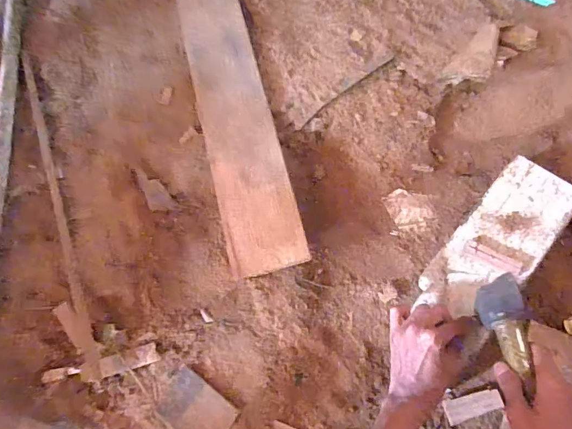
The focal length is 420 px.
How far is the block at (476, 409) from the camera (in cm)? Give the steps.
Opposite edges: (444, 415), (500, 396)
Actual size ≈ 7.9 cm
Apparent size = √((500 - 444)² + (415 - 396)²) = 59 px
Distance from the camera = focal length · actual size / apparent size = 420 · 7.9 / 59 = 56.2 cm
